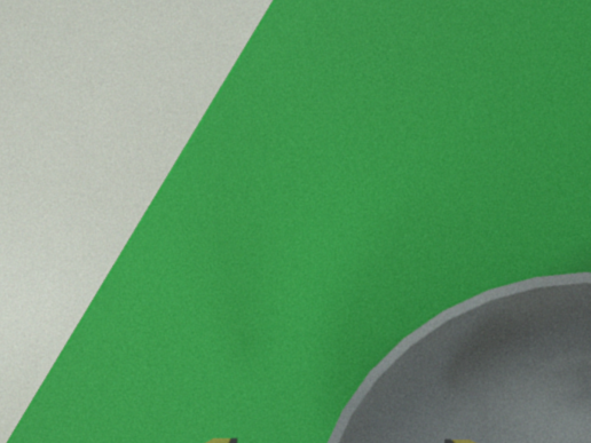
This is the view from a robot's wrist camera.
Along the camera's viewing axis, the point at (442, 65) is 7.1 inches out.
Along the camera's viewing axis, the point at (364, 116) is 7.2 inches out.
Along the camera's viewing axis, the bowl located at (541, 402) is 7.0 inches out.
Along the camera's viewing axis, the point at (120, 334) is 7.5 inches out.
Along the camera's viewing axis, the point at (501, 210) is 7.1 inches out.
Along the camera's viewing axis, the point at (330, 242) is 7.3 inches out.
